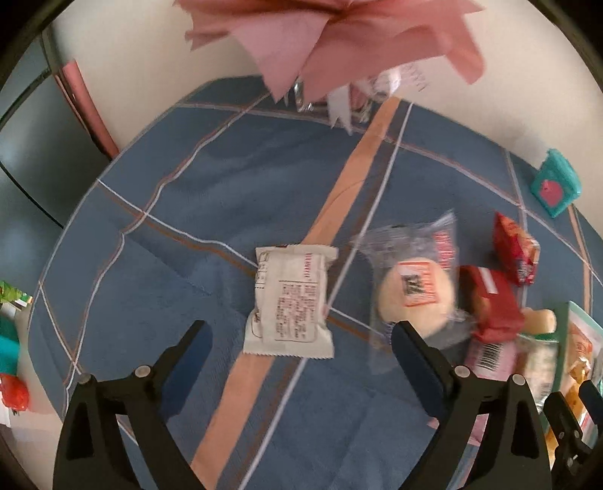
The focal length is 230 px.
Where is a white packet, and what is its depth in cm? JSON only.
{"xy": [285, 323], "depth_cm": 15.3}
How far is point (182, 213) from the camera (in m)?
0.22
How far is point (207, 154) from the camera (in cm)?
25.8
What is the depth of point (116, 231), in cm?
21.7
